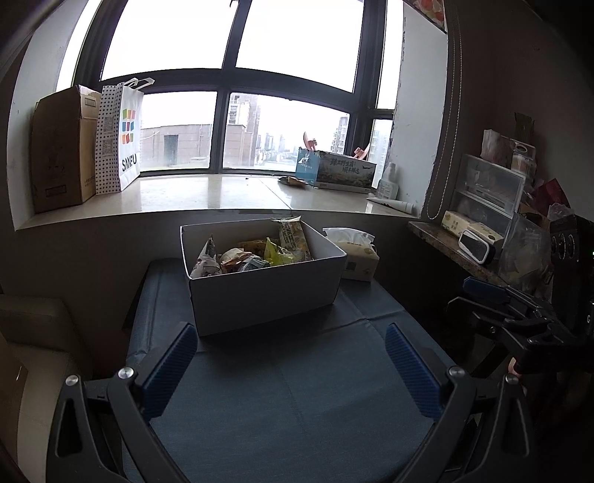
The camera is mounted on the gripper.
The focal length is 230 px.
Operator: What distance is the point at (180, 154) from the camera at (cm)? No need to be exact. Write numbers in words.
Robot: ninety centimetres
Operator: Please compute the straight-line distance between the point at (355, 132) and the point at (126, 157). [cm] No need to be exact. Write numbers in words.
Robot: one hundred eleven centimetres
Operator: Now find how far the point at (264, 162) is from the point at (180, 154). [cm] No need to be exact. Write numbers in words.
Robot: forty-three centimetres
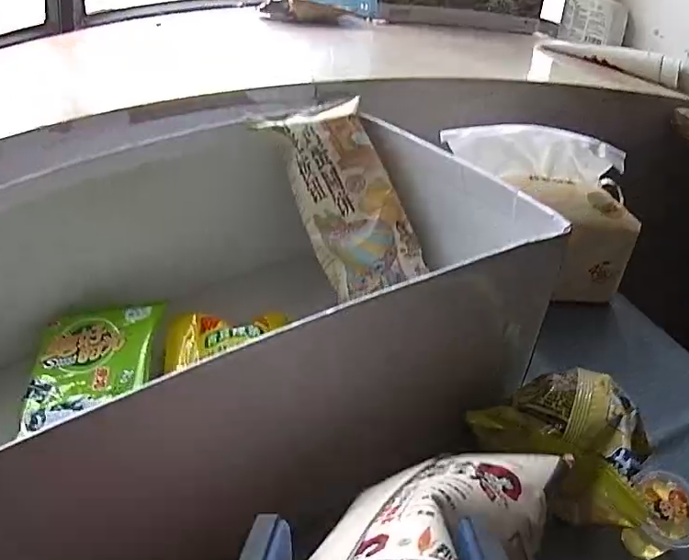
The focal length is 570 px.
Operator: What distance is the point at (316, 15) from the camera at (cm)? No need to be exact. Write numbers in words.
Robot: sixty-eight centimetres
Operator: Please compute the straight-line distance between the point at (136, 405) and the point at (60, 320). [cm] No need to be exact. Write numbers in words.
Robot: nineteen centimetres
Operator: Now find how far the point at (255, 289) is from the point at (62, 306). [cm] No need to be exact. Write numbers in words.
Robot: thirteen centimetres
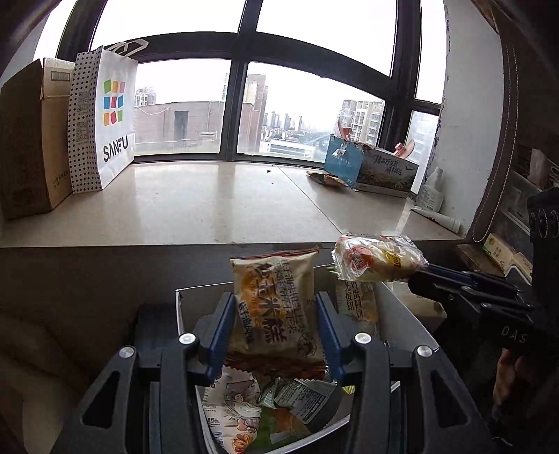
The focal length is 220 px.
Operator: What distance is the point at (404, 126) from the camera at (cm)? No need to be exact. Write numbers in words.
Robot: seventy-seven centimetres
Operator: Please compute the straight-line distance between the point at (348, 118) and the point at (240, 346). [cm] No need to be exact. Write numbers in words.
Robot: ninety-eight centimetres
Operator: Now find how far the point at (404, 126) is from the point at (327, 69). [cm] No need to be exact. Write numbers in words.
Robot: forty-five centimetres
